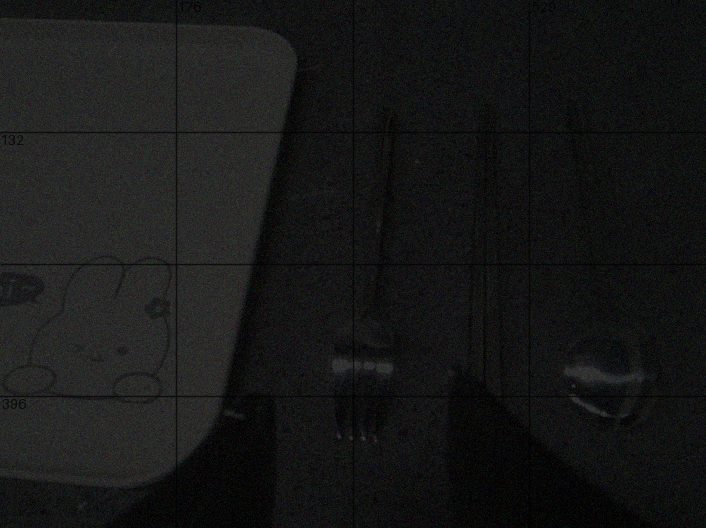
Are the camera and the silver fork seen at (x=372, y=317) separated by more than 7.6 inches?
Yes
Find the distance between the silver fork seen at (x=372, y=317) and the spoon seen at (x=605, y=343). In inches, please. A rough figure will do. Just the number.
4
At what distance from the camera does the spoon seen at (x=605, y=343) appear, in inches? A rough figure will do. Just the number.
10
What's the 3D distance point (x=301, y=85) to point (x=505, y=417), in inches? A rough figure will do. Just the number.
12
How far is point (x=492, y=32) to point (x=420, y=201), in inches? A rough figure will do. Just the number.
6
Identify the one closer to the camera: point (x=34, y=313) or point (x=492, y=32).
point (x=34, y=313)
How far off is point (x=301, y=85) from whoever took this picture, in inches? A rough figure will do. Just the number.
14
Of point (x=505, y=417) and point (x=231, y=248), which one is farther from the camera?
point (x=231, y=248)
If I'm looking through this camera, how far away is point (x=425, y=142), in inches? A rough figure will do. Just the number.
13
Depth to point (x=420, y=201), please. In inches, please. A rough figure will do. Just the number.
12
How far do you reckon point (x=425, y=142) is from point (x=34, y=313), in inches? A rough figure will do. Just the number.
8
